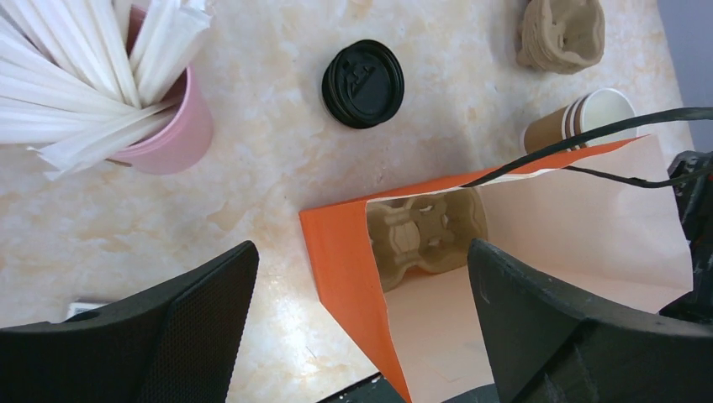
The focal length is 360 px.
* **the black lid along-axis distance ahead of gripper:** 0.292 m
